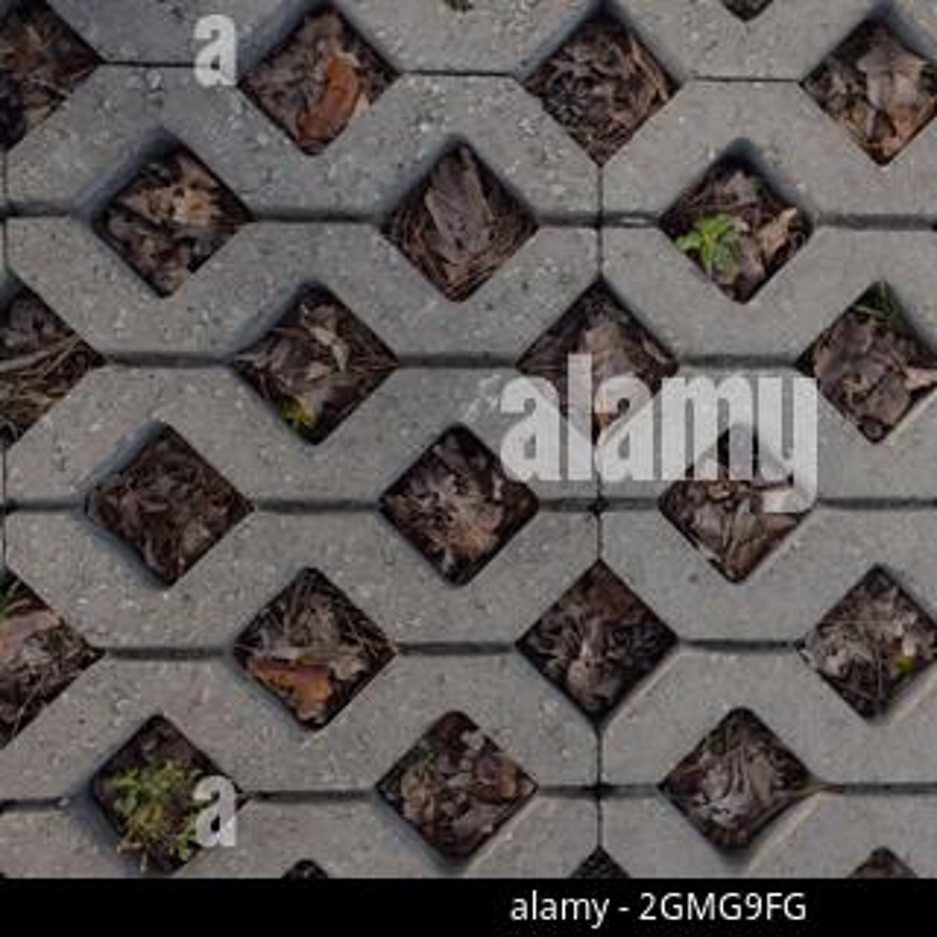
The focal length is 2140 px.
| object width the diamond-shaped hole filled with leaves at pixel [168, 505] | 11 centimetres. |
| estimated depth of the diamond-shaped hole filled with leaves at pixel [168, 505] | 153 centimetres. |
